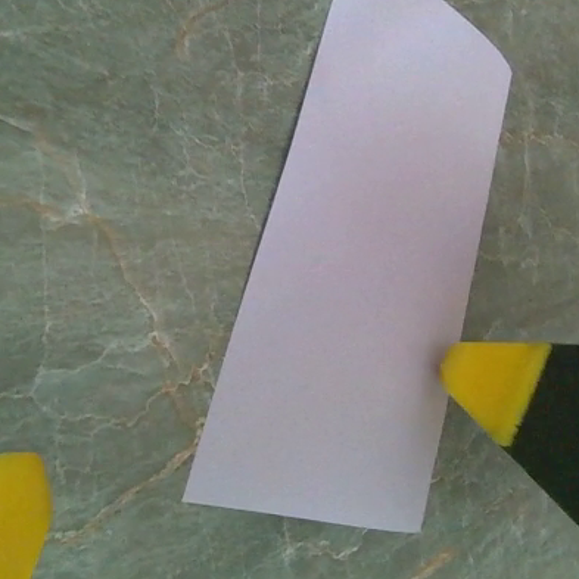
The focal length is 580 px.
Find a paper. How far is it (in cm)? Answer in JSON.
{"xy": [321, 432], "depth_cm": 18.9}
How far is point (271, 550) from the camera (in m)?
0.174
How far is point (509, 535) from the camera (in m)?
0.268
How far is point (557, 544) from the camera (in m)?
0.301
